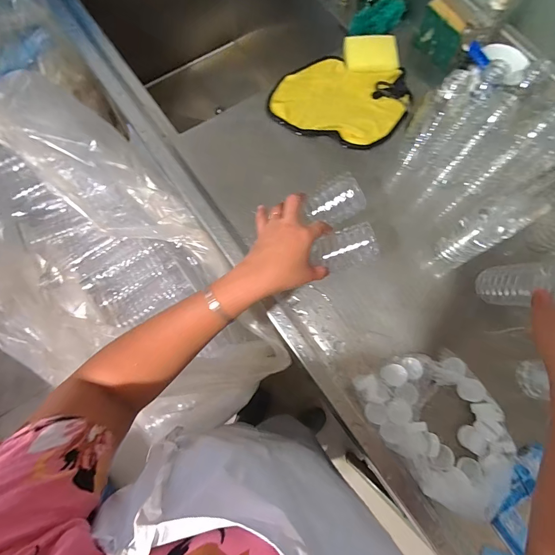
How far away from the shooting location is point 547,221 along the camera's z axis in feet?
1.840

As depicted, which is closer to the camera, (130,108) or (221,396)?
(221,396)

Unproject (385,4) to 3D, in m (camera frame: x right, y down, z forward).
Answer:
(0.222, -0.561, 0.697)

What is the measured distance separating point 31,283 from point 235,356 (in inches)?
17.56

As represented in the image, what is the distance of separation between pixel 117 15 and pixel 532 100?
54.08 inches

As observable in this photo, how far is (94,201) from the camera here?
2.122 feet

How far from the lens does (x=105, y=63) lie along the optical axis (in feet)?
2.154

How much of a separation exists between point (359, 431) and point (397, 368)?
106mm

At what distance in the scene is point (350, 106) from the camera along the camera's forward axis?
65.4 cm

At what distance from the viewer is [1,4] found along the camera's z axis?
0.865 m

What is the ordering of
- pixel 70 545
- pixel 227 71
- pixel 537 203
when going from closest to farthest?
pixel 70 545
pixel 537 203
pixel 227 71

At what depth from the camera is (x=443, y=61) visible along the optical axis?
68.9 centimetres

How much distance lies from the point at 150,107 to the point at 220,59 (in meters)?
0.588

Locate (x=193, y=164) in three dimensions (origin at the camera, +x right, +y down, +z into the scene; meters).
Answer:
(-0.150, -0.200, 0.601)

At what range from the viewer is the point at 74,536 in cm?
18.8

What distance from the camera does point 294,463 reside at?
0.368 metres

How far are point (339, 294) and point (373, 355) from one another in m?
0.109

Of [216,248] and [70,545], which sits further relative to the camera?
[216,248]

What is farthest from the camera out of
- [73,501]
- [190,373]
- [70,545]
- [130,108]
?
[130,108]

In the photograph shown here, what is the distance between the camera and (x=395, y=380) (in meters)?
0.495

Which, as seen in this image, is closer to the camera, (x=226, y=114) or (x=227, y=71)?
(x=226, y=114)

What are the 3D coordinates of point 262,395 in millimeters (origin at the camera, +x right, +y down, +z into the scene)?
(-62, 492, 1408)

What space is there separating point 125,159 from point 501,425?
2.437 ft
